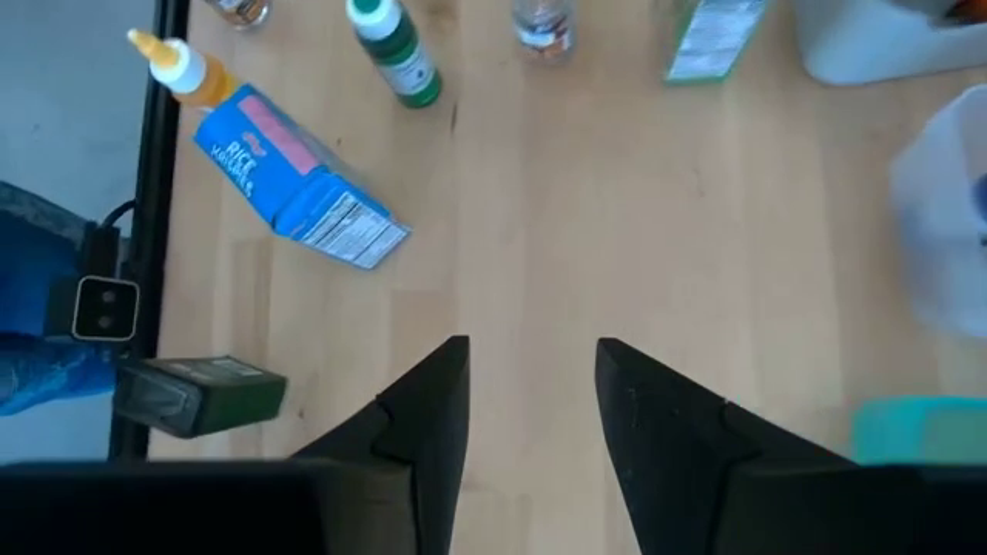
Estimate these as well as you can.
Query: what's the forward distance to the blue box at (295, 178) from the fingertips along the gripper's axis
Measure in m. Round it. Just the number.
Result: 0.14
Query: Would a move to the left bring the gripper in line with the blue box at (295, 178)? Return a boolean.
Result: True
